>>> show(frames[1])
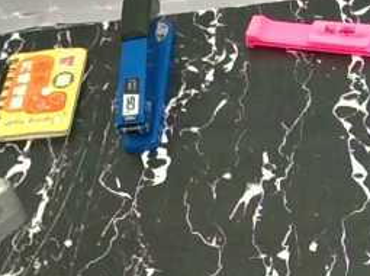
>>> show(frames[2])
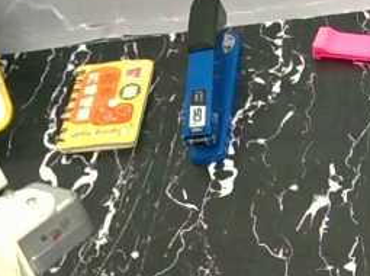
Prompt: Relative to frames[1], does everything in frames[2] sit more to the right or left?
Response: right

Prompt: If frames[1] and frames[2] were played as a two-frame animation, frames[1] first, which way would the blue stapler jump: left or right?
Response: right

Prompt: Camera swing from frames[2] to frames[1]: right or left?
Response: right

